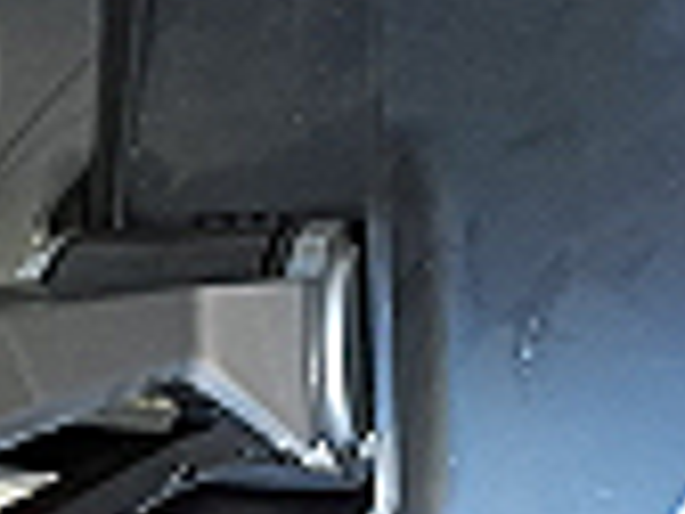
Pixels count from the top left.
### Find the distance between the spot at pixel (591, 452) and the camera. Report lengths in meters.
In camera coordinates, the spot at pixel (591, 452) has a depth of 0.371m.

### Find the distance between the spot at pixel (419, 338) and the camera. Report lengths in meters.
In camera coordinates, the spot at pixel (419, 338) has a depth of 0.392m.

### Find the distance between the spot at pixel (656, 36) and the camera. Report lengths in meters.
In camera coordinates, the spot at pixel (656, 36) has a depth of 0.384m.

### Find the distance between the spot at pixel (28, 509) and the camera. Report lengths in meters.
In camera coordinates, the spot at pixel (28, 509) has a depth of 0.179m.

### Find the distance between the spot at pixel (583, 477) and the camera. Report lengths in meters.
In camera coordinates, the spot at pixel (583, 477) has a depth of 0.371m.

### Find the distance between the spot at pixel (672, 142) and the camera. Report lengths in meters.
In camera coordinates, the spot at pixel (672, 142) has a depth of 0.377m.

